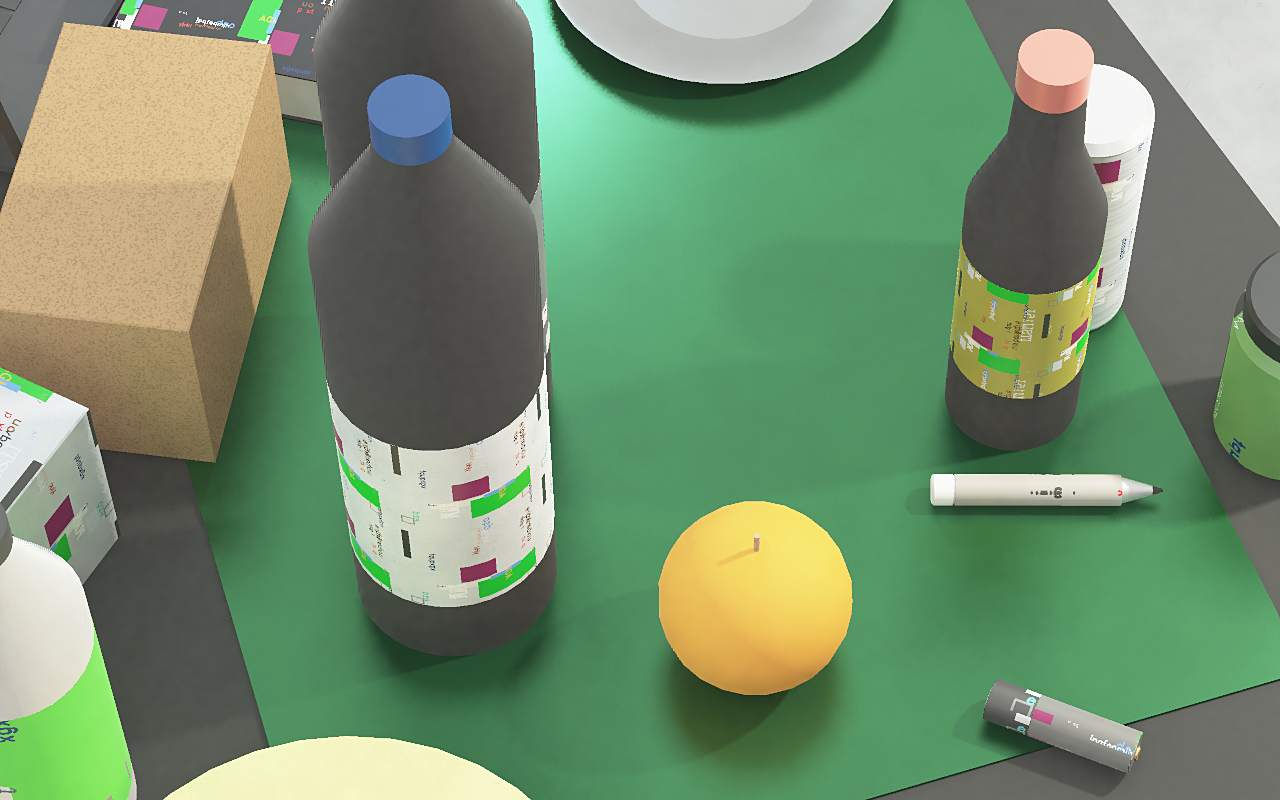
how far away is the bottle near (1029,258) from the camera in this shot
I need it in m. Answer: 1.39 m or so.
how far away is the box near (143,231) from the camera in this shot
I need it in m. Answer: 1.45 m or so.
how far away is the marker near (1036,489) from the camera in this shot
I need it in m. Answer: 1.47 m or so.
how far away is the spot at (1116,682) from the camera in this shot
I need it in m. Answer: 1.43 m or so.
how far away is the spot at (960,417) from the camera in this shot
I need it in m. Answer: 1.50 m or so.
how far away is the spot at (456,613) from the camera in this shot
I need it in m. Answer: 1.41 m or so.
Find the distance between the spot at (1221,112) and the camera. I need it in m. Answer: The depth is 2.65 m.
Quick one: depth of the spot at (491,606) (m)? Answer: Maybe 1.41 m.
